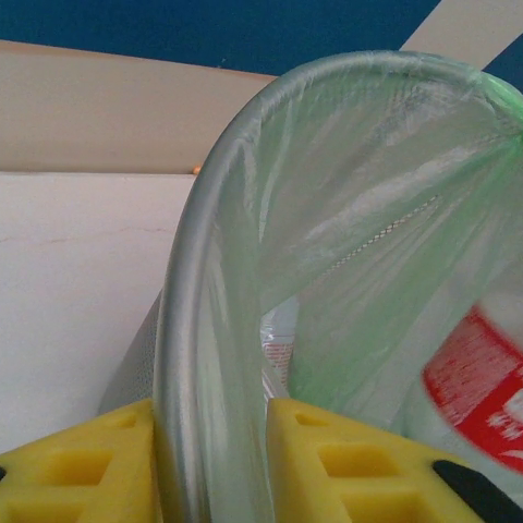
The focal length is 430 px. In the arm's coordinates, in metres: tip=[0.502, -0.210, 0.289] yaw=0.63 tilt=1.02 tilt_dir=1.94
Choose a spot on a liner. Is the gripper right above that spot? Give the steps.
Liner: at (352, 218)
Spot straight below the gripper: (218, 420)
Offset right in the image: about 0.090 m
Offset up in the image: about 0.104 m
Image right, in the arm's axes = (cos(yaw), sin(yaw)) = (cos(0.63), sin(0.63)) = (0.808, 0.589)
Image up, in the arm's axes = (-sin(yaw), cos(yaw)) = (-0.589, 0.808)
Move = offset right * image right + offset up * image up = 0.090 * (0.808, 0.589) + 0.104 * (-0.589, 0.808) = (0.011, 0.137) m
Goal = tip + move = (0.502, -0.210) + (0.011, 0.137) = (0.513, -0.073) m
Distance to move = sqrt(0.011^2 + 0.137^2) = 0.137 m
Lined up (within 0.02 m)? 0.137 >= 0.02, so no
